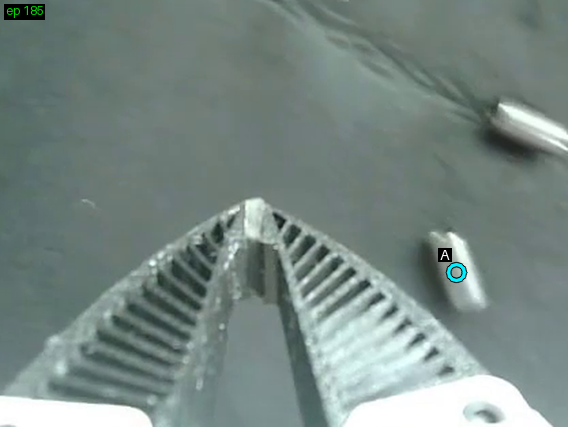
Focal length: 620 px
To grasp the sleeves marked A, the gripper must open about 1.6 cm.
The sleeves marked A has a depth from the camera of 26.9 cm.
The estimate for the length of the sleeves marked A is 3.6 cm.
